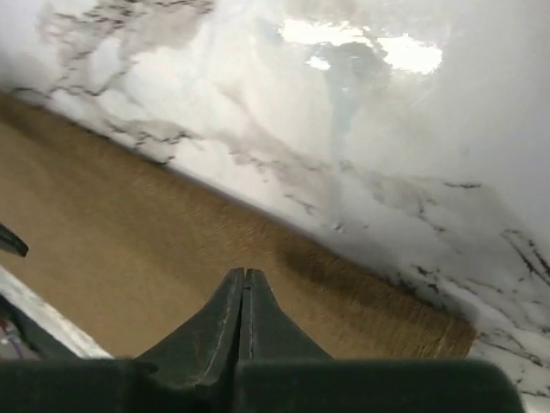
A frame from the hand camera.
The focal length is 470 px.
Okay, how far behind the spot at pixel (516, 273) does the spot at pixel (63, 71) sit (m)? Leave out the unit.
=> 0.072
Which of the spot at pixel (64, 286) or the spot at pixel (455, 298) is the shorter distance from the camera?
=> spot at pixel (455, 298)
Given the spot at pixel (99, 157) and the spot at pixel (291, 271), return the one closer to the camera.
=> spot at pixel (291, 271)
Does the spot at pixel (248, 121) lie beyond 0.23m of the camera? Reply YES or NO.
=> NO
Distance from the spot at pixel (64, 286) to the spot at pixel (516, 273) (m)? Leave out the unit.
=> 0.333
